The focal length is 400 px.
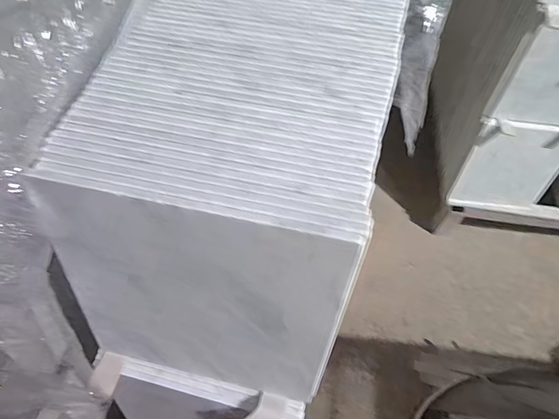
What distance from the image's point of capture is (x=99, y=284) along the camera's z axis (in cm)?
44.2

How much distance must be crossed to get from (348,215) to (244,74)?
0.207 meters

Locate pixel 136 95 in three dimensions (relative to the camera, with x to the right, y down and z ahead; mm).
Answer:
(-148, -115, 421)

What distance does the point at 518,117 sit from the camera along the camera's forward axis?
4.282 feet

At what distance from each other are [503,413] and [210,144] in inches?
52.19

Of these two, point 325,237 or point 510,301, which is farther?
point 510,301

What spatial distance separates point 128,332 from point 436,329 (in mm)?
1190

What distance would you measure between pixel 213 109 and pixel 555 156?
52.12 inches

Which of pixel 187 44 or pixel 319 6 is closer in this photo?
pixel 187 44

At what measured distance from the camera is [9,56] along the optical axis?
0.467m

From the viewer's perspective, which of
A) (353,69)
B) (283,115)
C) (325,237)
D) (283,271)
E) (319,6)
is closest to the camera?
(325,237)

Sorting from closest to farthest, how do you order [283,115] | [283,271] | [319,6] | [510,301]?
[283,271], [283,115], [319,6], [510,301]

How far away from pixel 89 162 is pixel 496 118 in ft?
4.199

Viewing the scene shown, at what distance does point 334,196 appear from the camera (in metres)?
0.350

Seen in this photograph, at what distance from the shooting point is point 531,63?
1215 mm

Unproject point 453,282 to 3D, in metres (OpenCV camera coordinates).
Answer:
(0.631, 0.276, 1.491)

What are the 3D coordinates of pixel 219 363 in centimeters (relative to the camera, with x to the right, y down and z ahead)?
(-7.7, 19.6, 48.5)

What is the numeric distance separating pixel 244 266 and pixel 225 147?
112 mm

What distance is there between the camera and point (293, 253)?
34.2 centimetres

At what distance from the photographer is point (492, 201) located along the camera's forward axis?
4.848ft

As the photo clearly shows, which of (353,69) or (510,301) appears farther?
(510,301)

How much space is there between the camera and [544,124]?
4.287ft

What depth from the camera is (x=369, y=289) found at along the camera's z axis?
4.801 ft
